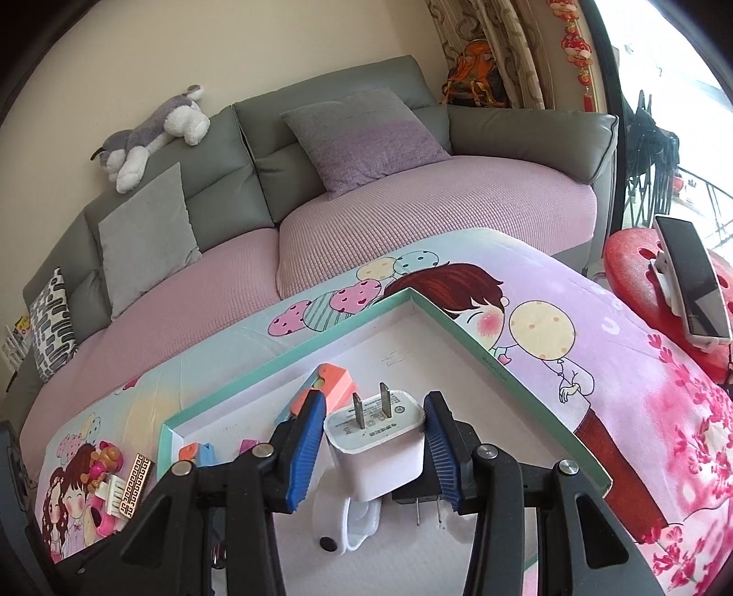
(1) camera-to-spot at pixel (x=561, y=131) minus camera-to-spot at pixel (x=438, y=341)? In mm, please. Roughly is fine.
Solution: 261 mm.
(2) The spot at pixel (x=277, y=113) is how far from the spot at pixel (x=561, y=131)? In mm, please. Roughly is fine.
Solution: 916 mm.
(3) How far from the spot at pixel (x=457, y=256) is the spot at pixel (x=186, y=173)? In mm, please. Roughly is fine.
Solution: 966 mm.
